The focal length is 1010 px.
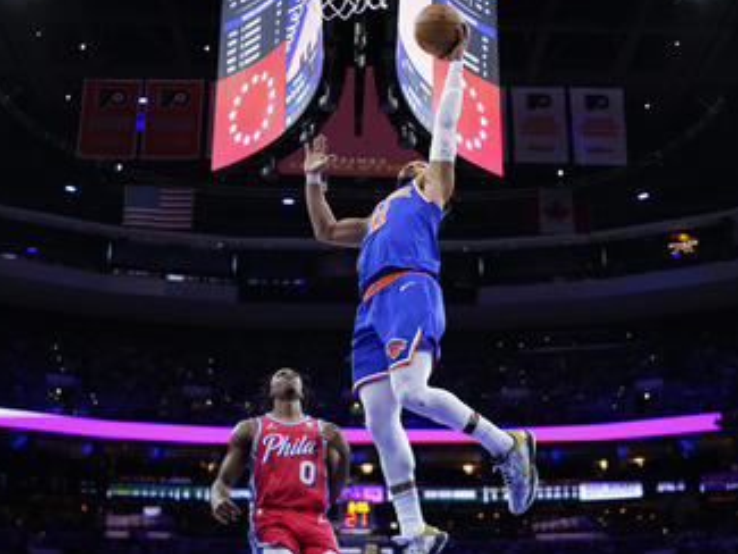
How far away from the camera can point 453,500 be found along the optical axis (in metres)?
29.3

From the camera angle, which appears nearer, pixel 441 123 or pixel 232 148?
pixel 441 123

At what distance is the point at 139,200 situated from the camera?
23.4 meters

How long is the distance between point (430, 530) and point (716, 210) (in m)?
25.5

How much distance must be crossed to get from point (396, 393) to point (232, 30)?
20.5 feet

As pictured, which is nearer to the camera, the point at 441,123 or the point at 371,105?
the point at 441,123

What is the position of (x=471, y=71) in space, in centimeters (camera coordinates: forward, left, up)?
(1012, -103, 207)

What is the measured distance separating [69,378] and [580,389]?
1470cm

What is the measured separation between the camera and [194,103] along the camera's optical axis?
16235 millimetres

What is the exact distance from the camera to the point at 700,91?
2136cm

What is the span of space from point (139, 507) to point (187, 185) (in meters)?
9.42

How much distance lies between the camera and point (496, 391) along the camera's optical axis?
2991 centimetres

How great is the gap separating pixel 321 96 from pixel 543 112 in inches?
309

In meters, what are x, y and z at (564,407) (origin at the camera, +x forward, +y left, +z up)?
(29.09, -5.64, -3.77)

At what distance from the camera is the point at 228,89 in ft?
33.1

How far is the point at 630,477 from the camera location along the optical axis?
93.9ft

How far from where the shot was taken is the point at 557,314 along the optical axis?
30414 millimetres

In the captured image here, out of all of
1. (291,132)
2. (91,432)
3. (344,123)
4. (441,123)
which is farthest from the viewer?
(91,432)

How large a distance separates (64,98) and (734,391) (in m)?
18.7

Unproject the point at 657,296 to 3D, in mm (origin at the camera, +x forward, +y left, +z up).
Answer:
(28915, -8286, -552)

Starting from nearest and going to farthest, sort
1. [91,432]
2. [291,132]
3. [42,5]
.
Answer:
[291,132] → [42,5] → [91,432]

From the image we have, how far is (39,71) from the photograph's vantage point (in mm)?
20065

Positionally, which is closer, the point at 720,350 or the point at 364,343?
the point at 364,343
